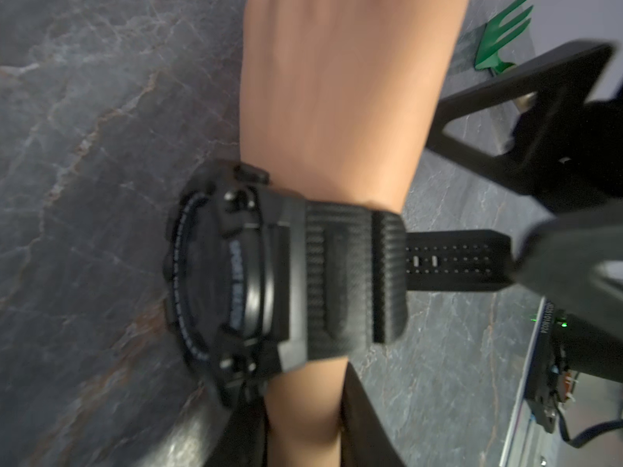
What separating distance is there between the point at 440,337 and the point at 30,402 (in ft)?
0.727

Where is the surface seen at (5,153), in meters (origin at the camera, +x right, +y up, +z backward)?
(-0.092, 0.022, -0.072)

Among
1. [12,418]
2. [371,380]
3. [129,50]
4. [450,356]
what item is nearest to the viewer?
[12,418]

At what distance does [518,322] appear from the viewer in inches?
11.35

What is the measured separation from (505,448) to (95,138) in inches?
14.65

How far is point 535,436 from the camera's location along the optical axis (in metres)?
0.295

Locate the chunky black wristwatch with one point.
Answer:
(226,271)

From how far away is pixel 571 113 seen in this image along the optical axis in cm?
11.3

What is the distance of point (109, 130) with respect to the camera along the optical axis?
88 millimetres

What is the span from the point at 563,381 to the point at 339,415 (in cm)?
39.7

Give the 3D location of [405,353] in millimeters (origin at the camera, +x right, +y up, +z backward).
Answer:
(61, -73, -177)

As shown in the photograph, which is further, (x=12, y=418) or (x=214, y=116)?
(x=214, y=116)

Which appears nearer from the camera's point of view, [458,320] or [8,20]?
[8,20]

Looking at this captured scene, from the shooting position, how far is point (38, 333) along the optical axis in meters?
0.075

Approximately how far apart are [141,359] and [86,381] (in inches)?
0.62

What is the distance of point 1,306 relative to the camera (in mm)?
71

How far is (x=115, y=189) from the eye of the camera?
0.088 meters

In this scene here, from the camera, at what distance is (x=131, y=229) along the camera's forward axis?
90 millimetres
